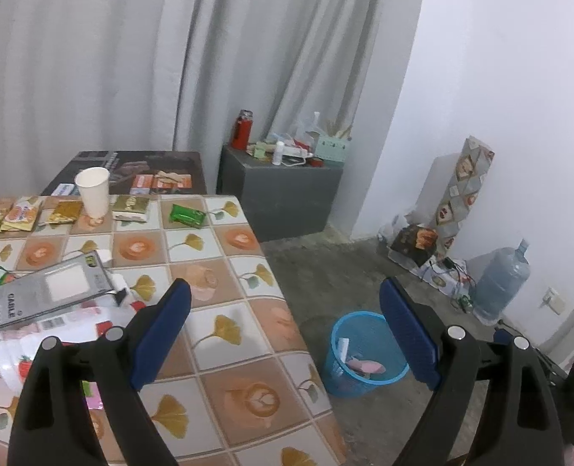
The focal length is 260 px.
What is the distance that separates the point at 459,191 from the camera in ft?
3.942

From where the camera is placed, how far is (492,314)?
105.7 centimetres

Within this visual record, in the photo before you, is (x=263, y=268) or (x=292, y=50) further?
(x=292, y=50)

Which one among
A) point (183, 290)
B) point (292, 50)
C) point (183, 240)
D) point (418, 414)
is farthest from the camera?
point (292, 50)

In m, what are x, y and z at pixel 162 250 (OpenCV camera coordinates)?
(-0.215, 0.034, 0.412)

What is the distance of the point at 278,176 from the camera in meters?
1.118

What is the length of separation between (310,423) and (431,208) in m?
1.705

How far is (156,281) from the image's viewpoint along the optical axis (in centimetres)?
35.3

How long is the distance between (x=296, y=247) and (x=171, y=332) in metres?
1.259

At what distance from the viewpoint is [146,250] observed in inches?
15.73

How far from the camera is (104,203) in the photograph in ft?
1.387

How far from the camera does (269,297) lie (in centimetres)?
39.4

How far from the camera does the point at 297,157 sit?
1211mm

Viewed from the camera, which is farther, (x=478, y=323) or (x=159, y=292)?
(x=478, y=323)

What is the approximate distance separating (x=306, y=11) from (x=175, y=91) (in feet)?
2.655

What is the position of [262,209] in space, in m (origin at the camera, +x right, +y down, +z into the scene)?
(-0.114, -0.108, 1.180)

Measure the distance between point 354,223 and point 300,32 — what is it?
3.657ft

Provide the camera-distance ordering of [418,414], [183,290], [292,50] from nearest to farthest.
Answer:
[183,290], [418,414], [292,50]

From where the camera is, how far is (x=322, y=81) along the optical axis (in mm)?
1251

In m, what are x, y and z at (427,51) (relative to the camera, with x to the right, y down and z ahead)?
(0.744, -0.934, 0.956)

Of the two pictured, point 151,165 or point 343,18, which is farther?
point 343,18

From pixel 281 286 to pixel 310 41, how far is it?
122.6 cm

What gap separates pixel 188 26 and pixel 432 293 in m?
1.719
